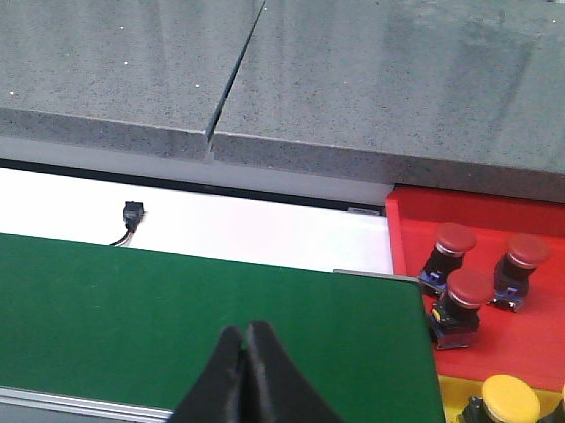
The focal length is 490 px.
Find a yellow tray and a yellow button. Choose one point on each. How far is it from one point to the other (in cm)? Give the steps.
Yellow tray: at (457, 390), depth ≈ 40.5 cm
Yellow button: at (512, 403), depth ≈ 33.7 cm
Offset across the image ≈ 1.6 cm
Depth offset = 40.5 − 33.7 = 6.8 cm
Total distance = √(offset across the image² + depth offset²) = √(1.6² + 6.8²) = 7.0 cm
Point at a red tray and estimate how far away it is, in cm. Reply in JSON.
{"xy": [521, 343], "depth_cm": 46.1}
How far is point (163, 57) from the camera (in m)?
0.69
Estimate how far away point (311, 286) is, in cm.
42.2
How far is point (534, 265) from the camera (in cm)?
44.7
